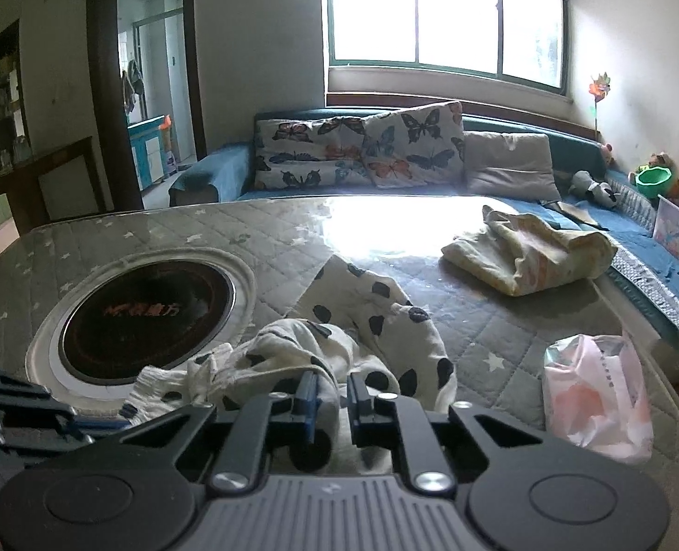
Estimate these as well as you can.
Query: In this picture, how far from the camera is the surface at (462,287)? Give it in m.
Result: 0.40 m.
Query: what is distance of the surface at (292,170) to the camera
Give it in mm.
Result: 1701 mm.
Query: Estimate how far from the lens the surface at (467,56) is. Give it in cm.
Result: 226 cm.
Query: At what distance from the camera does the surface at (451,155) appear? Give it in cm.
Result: 177 cm.
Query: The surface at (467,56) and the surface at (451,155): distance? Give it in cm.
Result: 129 cm.
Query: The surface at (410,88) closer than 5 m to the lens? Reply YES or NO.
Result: YES.
